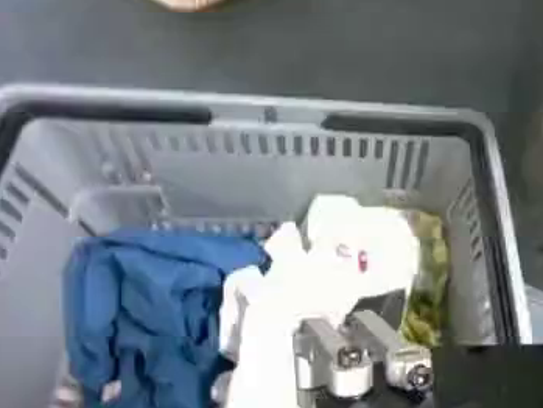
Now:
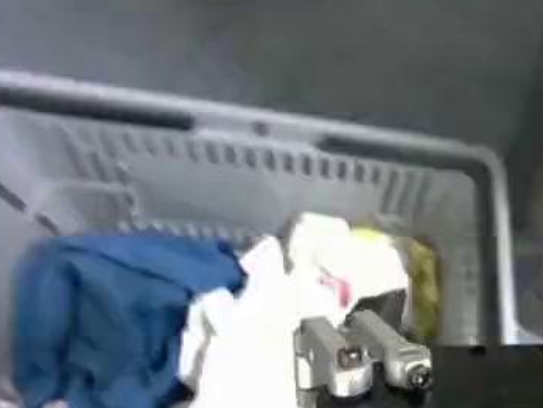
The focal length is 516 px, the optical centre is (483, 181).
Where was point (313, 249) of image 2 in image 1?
[329, 228]
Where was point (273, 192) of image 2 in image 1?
[287, 177]
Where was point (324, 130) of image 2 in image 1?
[327, 109]
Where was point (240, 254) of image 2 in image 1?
[263, 242]
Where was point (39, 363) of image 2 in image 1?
[93, 349]
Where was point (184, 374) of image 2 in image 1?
[224, 347]
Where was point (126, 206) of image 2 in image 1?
[156, 206]
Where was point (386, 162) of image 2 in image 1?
[386, 135]
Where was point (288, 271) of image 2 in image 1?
[307, 250]
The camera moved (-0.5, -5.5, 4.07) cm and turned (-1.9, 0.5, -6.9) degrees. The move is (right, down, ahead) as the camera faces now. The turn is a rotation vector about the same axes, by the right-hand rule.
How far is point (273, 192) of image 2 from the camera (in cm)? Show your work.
Match in image 1: (287, 177)
Lens distortion: small
Corrected for the turn = (287, 177) rotated by (1.9, -0.5, 6.9) degrees = (284, 136)
Disparity in y = 136 - 192 = -56 px
Pixels from centre = 136 - 181 = -45 px
Depth = (focal length * move down - pixels from centre * move ahead) / disparity = (516 * (-5.5) - (-45) * 4.07) / (-56) = (-2838 - (-183.15)) / (-56) = -2654.85 / (-56) = 47.4 cm
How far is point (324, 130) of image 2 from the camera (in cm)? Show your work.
Match in image 1: (327, 109)
Lens distortion: small
Corrected for the turn = (327, 109) rotated by (1.9, -0.5, 6.9) degrees = (332, 73)
Disparity in y = 73 - 130 = -57 px
Pixels from centre = 73 - 181 = -108 px
Depth = (focal length * move down - pixels from centre * move ahead) / disparity = (516 * (-5.5) - (-108) * 4.07) / (-57) = (-2838 - (-439.56)) / (-57) = -2398.44 / (-57) = 42.1 cm
